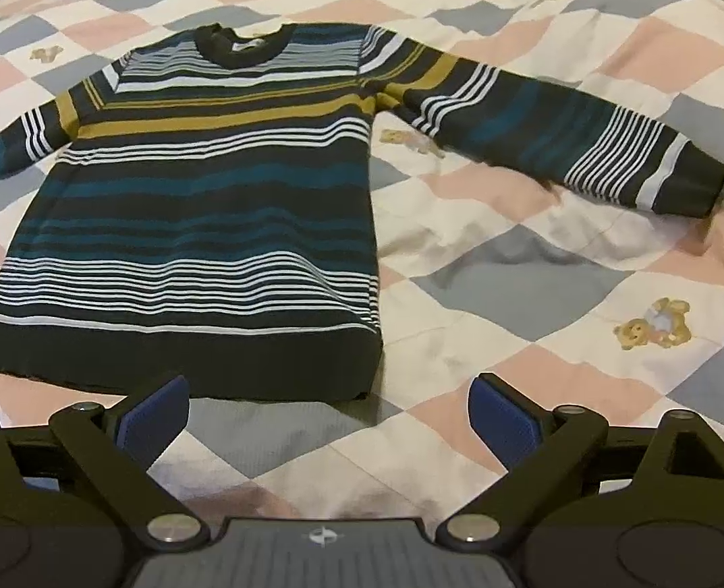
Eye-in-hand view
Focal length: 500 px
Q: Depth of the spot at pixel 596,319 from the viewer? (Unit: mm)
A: Approx. 445 mm
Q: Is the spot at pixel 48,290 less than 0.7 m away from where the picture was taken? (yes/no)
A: Yes
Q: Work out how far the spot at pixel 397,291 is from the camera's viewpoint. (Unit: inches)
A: Approx. 19.1 in
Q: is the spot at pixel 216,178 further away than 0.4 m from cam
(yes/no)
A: Yes
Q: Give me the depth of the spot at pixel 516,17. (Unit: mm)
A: Approx. 680 mm
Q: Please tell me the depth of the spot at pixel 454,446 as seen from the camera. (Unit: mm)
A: Approx. 399 mm
